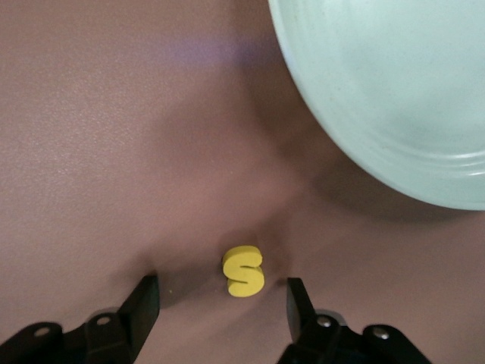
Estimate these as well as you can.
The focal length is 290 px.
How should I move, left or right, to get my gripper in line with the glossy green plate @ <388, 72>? right
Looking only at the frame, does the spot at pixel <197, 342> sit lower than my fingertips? yes
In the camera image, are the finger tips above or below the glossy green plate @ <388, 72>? below
